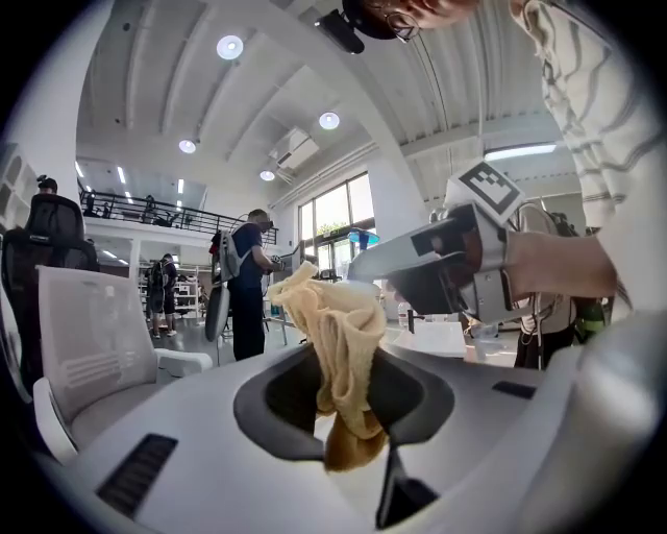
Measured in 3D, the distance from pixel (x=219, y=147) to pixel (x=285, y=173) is 262 cm.
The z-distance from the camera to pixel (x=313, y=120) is 360 cm.
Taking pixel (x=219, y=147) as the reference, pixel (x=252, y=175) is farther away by 148 cm.
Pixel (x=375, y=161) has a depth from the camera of 401 cm.
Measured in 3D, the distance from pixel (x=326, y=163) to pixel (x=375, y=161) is 163 cm.
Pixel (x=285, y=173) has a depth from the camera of 520 cm.
